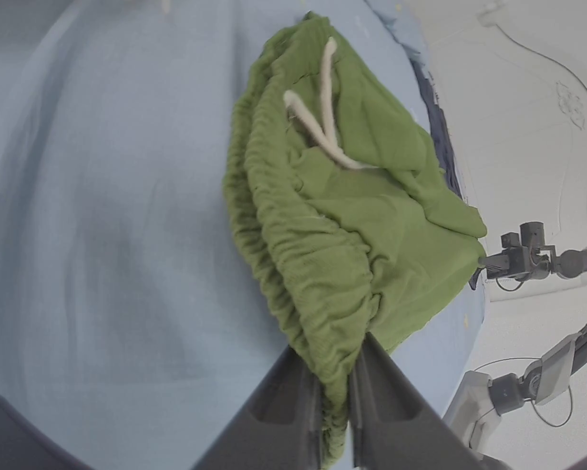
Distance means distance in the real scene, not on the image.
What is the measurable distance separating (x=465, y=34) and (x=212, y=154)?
4.787 ft

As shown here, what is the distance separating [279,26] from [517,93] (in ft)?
3.650

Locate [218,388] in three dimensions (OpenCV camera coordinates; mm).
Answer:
(-35, 69, 103)

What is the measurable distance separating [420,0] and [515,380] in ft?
6.552

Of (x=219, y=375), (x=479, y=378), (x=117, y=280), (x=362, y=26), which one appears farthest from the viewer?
(x=479, y=378)

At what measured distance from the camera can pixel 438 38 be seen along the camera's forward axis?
90.1 cm

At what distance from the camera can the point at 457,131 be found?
2.822 feet

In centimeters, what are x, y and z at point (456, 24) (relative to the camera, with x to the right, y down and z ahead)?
(82.4, -108.9, 82.1)

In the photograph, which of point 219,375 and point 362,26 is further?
point 362,26

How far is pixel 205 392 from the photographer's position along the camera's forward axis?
99mm

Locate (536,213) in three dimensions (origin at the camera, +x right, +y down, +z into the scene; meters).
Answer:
(0.870, -0.047, 0.631)

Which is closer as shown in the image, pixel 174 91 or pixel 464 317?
pixel 174 91

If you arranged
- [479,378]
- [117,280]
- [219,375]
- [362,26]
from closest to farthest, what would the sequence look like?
[117,280], [219,375], [362,26], [479,378]

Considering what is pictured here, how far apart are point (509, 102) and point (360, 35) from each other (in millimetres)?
869

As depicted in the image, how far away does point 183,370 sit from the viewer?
95mm

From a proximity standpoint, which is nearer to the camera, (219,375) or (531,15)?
(219,375)

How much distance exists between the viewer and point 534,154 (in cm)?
62.6

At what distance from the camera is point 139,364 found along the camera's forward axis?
8.4 cm

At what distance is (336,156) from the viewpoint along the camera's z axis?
0.521 feet

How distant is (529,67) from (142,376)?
1375mm

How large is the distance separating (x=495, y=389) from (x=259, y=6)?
735mm

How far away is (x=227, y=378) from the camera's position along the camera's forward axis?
108mm

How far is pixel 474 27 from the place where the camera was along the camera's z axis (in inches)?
29.70
